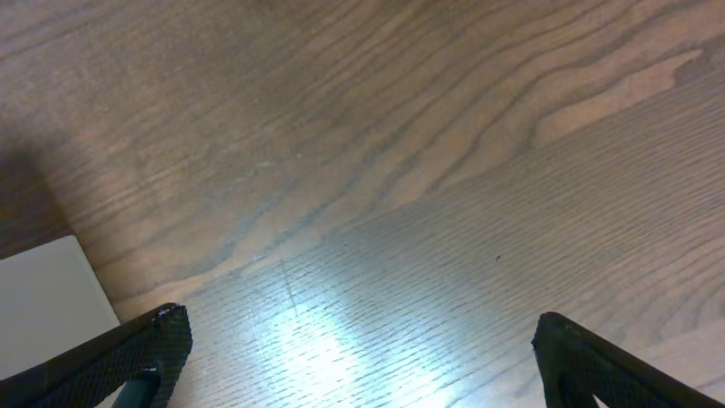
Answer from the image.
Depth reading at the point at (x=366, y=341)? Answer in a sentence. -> I'd estimate 28 cm.
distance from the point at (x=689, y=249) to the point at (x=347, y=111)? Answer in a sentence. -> They're about 27 cm apart.
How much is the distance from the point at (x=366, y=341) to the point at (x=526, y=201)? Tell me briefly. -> Somewhere around 15 cm.
